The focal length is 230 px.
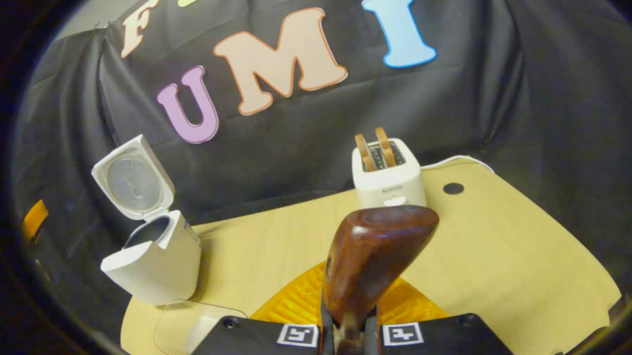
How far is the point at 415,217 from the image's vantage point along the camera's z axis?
67 millimetres

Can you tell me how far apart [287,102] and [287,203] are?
1.393 feet

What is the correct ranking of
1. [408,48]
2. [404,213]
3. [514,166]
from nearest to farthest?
[404,213] → [408,48] → [514,166]

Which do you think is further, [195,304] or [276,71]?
[276,71]

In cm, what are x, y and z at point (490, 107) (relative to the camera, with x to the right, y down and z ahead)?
(56.9, -26.5, 54.6)

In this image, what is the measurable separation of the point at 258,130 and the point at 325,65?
0.324m

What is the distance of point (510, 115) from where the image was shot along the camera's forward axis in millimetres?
543

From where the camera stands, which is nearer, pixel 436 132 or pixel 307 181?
pixel 436 132

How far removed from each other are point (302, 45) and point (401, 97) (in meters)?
0.360

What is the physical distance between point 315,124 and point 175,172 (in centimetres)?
65.0

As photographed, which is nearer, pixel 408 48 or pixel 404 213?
pixel 404 213

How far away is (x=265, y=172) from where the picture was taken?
2.650ft

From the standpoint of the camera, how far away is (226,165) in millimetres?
808

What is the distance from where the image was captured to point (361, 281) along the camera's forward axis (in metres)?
0.071

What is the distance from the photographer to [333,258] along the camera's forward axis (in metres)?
0.079

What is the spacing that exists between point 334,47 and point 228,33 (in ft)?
1.202

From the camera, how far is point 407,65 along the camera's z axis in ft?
1.858

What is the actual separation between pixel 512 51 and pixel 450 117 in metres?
0.409

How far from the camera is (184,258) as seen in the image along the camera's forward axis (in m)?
0.453

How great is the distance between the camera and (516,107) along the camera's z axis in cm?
52.1

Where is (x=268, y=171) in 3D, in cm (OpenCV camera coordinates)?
(-17.2, -2.5, 80.5)

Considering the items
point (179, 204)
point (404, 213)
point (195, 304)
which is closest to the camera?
point (404, 213)

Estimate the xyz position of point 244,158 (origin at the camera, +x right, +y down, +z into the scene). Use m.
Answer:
(-0.259, -0.075, 0.788)
